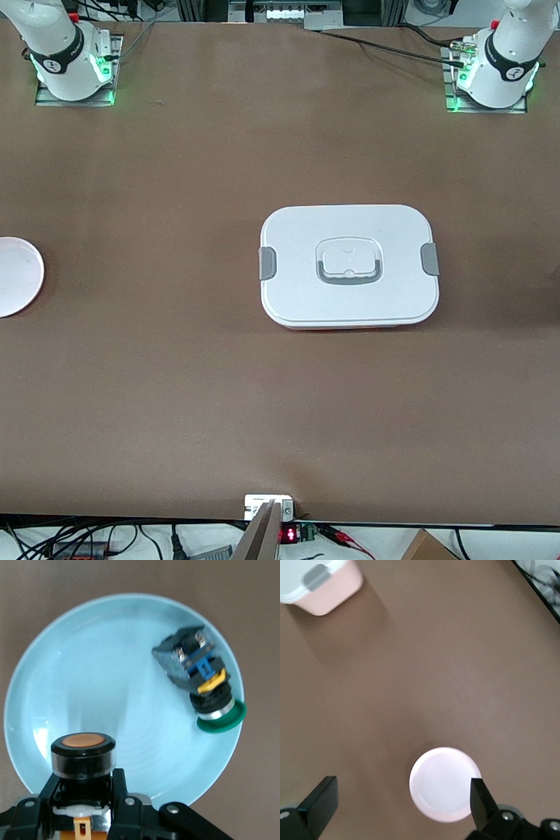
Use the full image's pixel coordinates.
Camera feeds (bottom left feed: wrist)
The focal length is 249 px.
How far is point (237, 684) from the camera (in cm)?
19.1
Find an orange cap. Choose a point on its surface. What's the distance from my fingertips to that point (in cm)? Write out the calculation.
Where the fingertips would meet: pixel (88, 783), depth ≈ 16.4 cm
Orange cap: pixel (83, 741), depth ≈ 14.5 cm
Forward = object depth - fingertip depth = 14.5 - 16.4 = -1.9 cm
Right of the fingertips ≈ -0.1 cm
Down from the fingertips ≈ -3.2 cm
Total distance = sqrt(forward^2 + right^2 + down^2) = sqrt((-1.9)^2 + (-0.1)^2 + (-3.2)^2) = 3.7 cm
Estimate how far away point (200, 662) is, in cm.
16.5
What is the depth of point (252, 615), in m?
0.203
